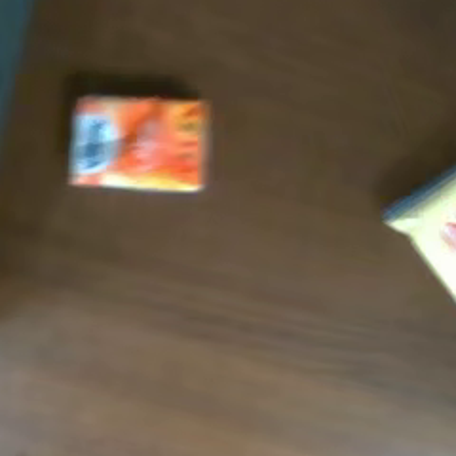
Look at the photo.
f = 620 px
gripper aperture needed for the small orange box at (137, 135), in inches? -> 2.1 inches
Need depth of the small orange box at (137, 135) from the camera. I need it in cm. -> 36.0 centimeters
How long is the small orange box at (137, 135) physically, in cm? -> 7.8 centimeters
